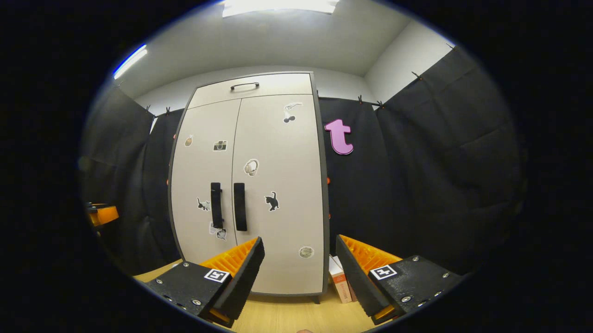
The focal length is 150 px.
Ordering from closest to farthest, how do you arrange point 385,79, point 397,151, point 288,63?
1. point 397,151
2. point 385,79
3. point 288,63

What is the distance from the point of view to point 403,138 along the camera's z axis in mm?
665

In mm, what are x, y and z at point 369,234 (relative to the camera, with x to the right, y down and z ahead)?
(514, 516, 869)

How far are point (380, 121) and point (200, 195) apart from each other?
3.733ft

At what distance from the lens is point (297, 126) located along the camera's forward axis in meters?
0.435

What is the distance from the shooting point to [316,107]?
450mm

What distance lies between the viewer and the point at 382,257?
85 millimetres

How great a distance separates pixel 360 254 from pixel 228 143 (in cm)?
45.7

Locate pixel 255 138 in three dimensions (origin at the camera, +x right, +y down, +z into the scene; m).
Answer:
(-0.128, -0.111, 0.427)

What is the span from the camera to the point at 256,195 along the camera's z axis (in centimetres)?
39.0

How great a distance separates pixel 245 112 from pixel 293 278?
631mm

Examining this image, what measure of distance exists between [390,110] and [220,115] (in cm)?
96.5

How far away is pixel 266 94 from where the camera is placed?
0.467 m

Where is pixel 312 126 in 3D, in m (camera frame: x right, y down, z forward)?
(0.048, -0.150, 0.435)

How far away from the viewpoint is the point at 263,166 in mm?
408

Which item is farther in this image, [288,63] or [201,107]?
[288,63]

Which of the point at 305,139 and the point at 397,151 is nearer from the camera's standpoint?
the point at 305,139

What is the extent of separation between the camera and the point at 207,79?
4.885 ft

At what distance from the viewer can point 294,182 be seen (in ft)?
1.310

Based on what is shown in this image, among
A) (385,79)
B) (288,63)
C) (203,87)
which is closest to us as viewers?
(203,87)

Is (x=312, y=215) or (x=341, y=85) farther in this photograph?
(x=341, y=85)

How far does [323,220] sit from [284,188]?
0.486 ft

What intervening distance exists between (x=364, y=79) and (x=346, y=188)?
1844mm
